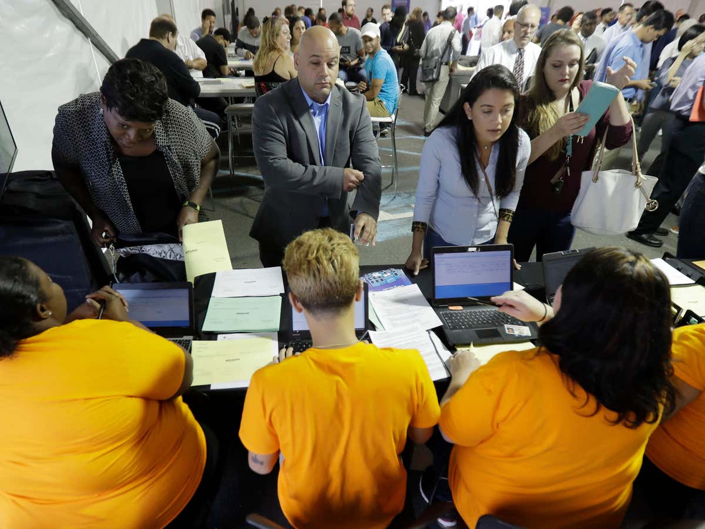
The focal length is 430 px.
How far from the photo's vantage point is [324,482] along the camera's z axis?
1013 mm

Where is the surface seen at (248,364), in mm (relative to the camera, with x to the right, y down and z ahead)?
(-346, 332, 1409)

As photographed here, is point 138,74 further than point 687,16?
No

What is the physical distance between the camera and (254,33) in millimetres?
7819

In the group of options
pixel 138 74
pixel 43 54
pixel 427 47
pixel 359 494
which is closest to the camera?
pixel 359 494

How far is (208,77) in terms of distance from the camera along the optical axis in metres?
5.82

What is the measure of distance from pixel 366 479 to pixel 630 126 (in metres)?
2.03

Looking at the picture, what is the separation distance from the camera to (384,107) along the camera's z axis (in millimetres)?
4262

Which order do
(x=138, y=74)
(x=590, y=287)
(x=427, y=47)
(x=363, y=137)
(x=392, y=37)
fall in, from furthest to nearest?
(x=392, y=37) > (x=427, y=47) > (x=363, y=137) > (x=138, y=74) > (x=590, y=287)

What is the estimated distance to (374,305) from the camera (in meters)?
1.68

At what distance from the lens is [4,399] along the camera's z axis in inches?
35.3

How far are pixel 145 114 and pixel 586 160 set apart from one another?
1.97 m

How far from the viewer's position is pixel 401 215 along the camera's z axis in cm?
402

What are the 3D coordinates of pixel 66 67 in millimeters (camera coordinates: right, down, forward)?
(-2150, -1480, 3159)

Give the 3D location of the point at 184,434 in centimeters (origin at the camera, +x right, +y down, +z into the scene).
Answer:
(-50, 50, 125)

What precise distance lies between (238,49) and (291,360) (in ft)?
27.3

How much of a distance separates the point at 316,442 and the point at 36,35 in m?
3.34

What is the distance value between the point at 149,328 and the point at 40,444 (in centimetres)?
63

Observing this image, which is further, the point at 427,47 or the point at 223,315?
the point at 427,47

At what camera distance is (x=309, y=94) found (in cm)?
186

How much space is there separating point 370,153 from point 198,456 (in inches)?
57.3

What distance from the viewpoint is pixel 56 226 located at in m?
1.74
